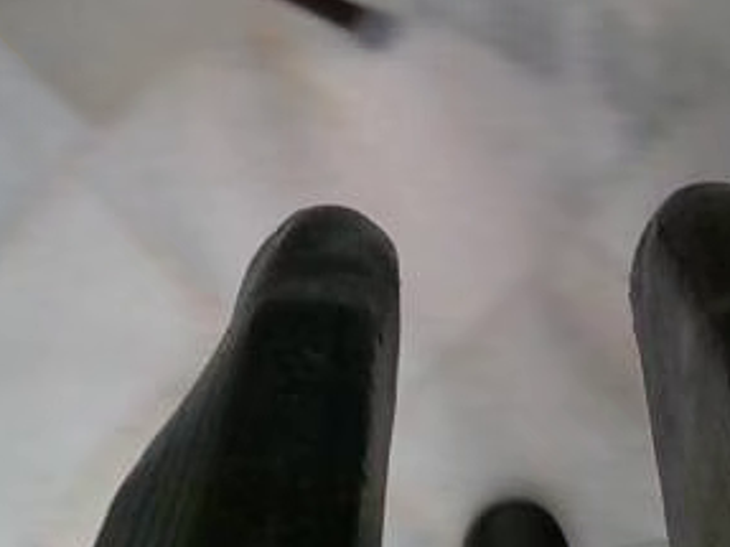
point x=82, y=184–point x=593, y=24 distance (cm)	35.9
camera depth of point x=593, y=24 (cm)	67.9
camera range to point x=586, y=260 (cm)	63.9
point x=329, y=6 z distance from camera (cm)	64.6
